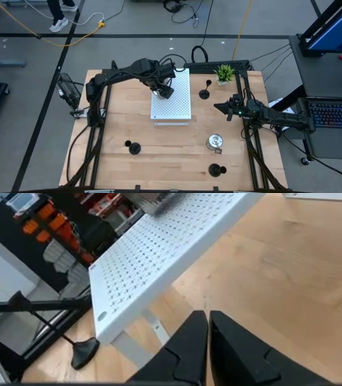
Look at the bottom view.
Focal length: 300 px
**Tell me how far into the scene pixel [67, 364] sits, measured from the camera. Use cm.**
61.4 centimeters

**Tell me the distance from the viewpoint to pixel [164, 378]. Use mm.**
61 millimeters

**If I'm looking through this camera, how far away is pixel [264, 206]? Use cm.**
51.3 centimeters

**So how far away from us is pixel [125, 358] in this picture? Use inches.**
18.6 inches

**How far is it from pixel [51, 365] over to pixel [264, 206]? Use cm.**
55.1 centimeters

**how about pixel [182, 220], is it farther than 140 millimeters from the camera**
yes

